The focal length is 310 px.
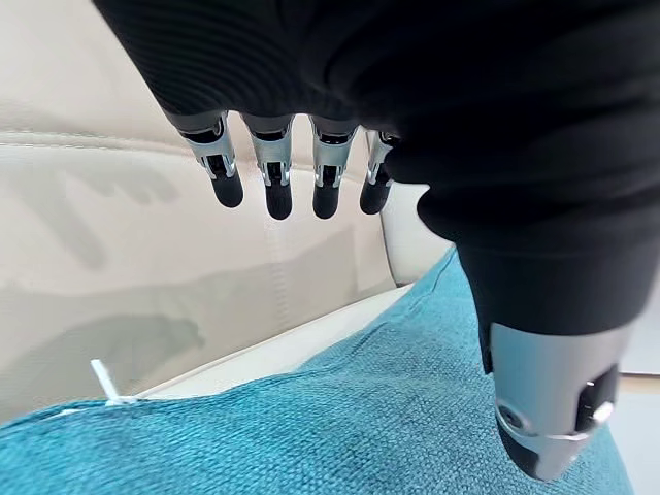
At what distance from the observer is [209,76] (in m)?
0.067

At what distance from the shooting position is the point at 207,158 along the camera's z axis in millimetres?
135

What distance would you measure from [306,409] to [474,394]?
0.076 metres

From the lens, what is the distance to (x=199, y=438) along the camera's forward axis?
9.6 centimetres

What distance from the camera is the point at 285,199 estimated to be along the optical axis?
18.2 centimetres

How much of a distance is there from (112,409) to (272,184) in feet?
0.389

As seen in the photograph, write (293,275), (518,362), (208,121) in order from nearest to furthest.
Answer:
(518,362) → (208,121) → (293,275)

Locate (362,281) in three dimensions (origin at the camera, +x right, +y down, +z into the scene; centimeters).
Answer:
(3.1, 3.1, 41.3)

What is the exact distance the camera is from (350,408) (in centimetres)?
11.4

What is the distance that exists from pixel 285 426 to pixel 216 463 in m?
0.023

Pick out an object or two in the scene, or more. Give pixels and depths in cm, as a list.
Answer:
- blue cushion [360, 424]: 10.9 cm

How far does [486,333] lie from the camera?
0.216 feet

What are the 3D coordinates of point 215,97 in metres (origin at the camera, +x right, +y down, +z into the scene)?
(-0.030, -0.038, 0.075)

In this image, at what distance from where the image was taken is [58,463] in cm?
7.7

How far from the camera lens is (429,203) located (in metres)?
0.061

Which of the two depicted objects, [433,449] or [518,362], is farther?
[433,449]

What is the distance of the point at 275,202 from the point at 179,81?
4.52 inches

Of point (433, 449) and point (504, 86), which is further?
point (433, 449)
